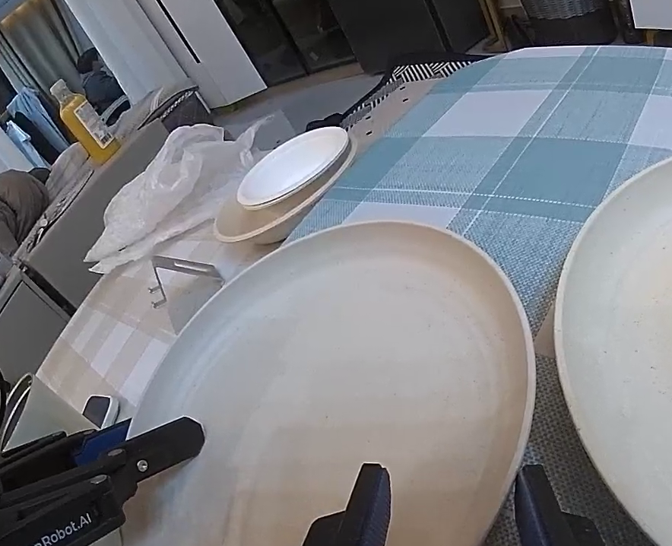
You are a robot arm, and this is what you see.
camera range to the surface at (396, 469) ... 16.1 cm
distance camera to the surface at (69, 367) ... 66.1 cm
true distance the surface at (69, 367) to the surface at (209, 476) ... 59.0 cm
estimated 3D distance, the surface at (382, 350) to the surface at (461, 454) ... 6.6 cm
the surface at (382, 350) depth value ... 20.5 cm
